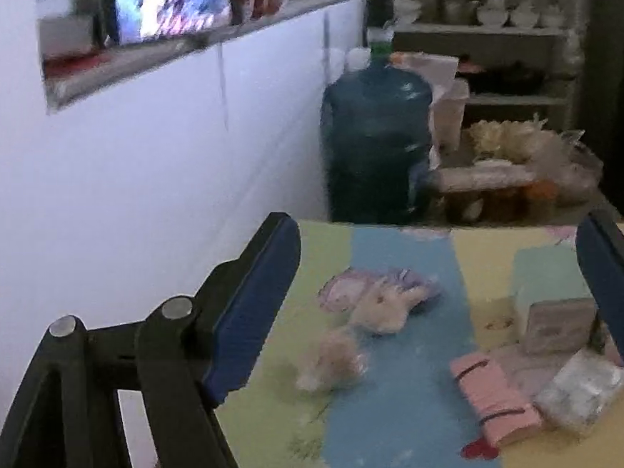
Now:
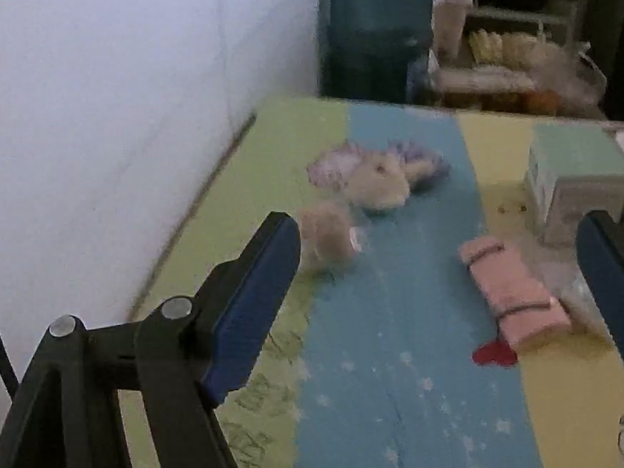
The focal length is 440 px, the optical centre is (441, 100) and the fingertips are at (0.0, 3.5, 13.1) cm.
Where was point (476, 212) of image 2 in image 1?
[466, 329]
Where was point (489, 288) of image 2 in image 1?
[475, 398]
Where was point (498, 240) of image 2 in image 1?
[483, 356]
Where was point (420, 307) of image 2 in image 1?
[418, 415]
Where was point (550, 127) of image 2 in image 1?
[529, 251]
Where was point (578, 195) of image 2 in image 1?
[550, 315]
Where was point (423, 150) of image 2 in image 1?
[419, 278]
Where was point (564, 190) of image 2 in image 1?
[537, 312]
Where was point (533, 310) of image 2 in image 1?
[511, 415]
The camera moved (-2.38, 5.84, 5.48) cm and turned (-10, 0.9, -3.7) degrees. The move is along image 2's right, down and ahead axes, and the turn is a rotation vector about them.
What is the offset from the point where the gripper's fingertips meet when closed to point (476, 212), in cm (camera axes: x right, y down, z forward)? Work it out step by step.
Match in image 1: (466, 329)
Lens distortion: significant, but it mostly cancels in the depth
Corrected for the turn = (466, 329) rotated by (10, -0.9, 3.7) degrees = (446, 239)
Shift in x = 446 - 476 = -30 px
Pixels from centre = 446 - 441 = 5 px
Depth = (focal length × move right - pixels from centre × move ahead) / shift = (440 × (-2.38) - 5 × 5.48) / (-30) = (-1047.2 - 27.4) / (-30) = -1074.6 / (-30) = 35.8 cm
Right of the camera ≈ 2.9 cm
Down from the camera ≈ 9.4 cm
From the fingertips = (right, down, depth) - fingertips = (2.9, 9.4, 35.8) - (0.0, 3.5, 13.1) = (2.9, 5.9, 22.7) cm
If I closed now, would that point be between the fingertips? no
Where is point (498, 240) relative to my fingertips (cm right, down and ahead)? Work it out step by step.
Match in image 1: (483, 356)
Lens distortion: significant, but it mostly cancels in the depth
Corrected for the turn = (483, 356) rotated by (10, -0.9, 3.7) degrees = (460, 263)
Shift in x = 460 - 498 = -38 px
Pixels from centre = 460 - 441 = 19 px
Depth = (focal length × move right - pixels from centre × move ahead) / shift = (440 × (-2.38) - 19 × 5.48) / (-38) = (-1047.2 - 104.12) / (-38) = -1151.32 / (-38) = 30.3 cm
Right of the camera ≈ 4.1 cm
Down from the camera ≈ 10.1 cm
From the fingertips = (right, down, depth) - fingertips = (4.1, 10.1, 30.3) - (0.0, 3.5, 13.1) = (4.1, 6.6, 17.2) cm
If I closed now, would that point be between the fingertips? no
